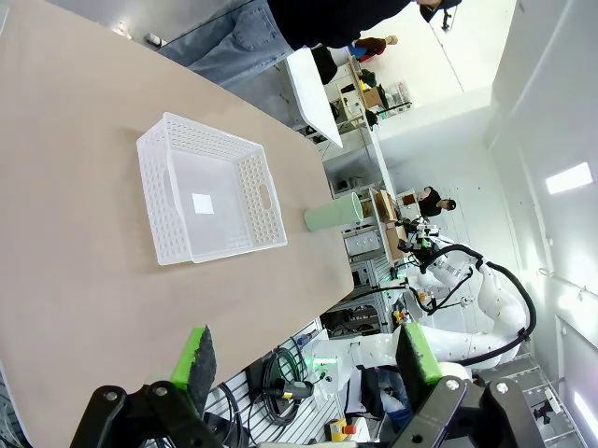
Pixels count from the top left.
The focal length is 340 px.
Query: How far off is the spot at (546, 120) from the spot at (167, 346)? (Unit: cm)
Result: Roughly 345.9 centimeters in a straight line.
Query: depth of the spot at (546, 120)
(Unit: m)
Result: I'd say 2.476 meters.
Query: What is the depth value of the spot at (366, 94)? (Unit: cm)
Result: Estimated at 388.3 centimeters.
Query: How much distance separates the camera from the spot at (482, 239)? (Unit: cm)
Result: That's 461.8 centimeters.
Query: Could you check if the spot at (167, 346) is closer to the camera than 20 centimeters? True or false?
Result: False.
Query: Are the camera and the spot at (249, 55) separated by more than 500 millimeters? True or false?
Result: True.
